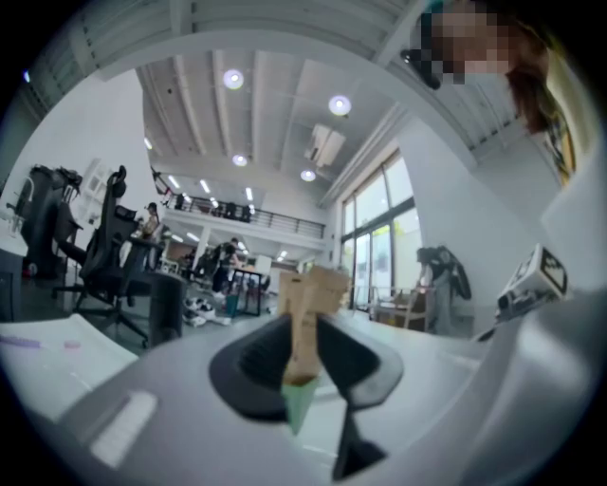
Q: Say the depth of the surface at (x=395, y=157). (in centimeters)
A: 322 centimeters
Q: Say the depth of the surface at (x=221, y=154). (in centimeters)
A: 579 centimeters
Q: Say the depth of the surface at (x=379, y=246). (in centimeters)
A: 361 centimeters
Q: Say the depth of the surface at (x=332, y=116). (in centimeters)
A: 358 centimeters
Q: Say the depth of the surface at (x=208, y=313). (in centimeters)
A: 142 centimeters
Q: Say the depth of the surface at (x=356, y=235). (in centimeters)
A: 471 centimeters
